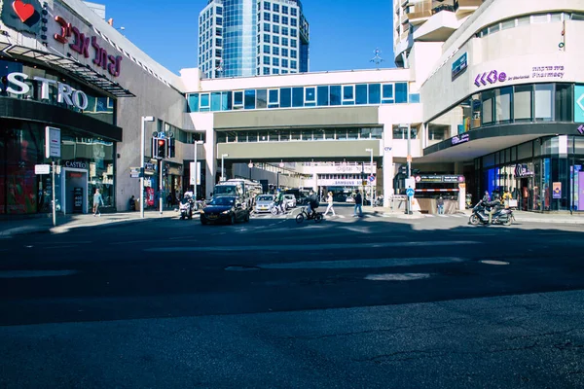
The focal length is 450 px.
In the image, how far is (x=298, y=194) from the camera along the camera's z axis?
66.8 m

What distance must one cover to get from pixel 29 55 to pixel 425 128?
36.3 metres

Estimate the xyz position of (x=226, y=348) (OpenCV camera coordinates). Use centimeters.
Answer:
(-66, 156, 457)

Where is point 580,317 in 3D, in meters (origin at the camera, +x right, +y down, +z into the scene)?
(3.62, 1.54, 5.66)

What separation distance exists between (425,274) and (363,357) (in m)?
4.66

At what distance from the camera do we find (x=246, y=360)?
14.0ft

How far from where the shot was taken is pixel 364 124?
1927 inches

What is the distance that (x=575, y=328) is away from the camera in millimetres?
5250

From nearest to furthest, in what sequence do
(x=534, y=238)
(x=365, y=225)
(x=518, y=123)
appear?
(x=534, y=238), (x=365, y=225), (x=518, y=123)

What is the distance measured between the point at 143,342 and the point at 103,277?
3.99m

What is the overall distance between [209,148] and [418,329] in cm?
4788

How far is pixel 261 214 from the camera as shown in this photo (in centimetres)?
3669

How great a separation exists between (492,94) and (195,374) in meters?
33.8

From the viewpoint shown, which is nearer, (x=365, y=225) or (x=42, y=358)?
(x=42, y=358)

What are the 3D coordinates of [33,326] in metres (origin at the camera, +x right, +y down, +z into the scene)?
(-3.04, 1.55, 5.31)

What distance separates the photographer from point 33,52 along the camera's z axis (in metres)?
23.1

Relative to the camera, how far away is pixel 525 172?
34125mm

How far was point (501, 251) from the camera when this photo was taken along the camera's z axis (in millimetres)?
11898

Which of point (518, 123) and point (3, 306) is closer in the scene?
point (3, 306)

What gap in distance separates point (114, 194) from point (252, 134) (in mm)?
22171

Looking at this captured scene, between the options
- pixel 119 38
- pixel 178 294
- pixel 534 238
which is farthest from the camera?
pixel 119 38

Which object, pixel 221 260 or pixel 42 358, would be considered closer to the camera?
pixel 42 358

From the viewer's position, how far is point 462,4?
168 feet
